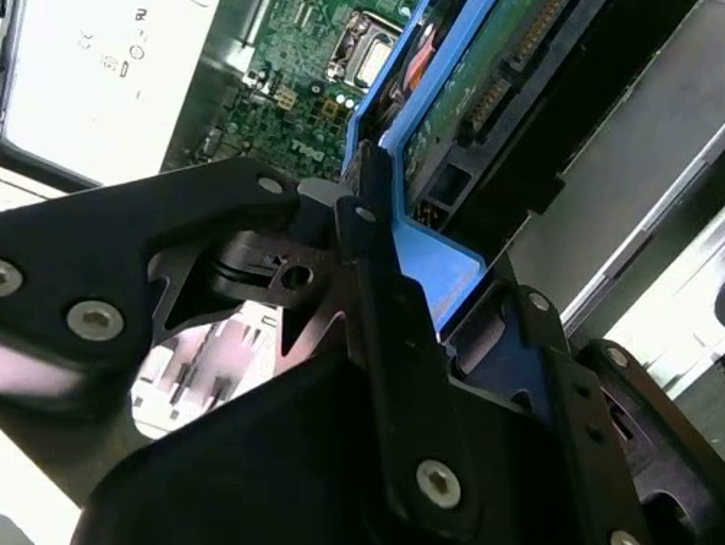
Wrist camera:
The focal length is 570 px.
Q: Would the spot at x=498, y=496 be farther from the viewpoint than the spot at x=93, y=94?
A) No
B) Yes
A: A
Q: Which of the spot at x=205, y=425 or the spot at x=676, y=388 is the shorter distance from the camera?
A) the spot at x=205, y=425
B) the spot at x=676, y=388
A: A
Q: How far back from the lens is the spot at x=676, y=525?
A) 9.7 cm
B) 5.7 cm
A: A
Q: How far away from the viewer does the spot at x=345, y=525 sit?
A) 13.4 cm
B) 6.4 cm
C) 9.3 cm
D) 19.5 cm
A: B
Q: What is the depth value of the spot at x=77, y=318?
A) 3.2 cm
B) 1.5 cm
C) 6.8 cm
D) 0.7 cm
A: C
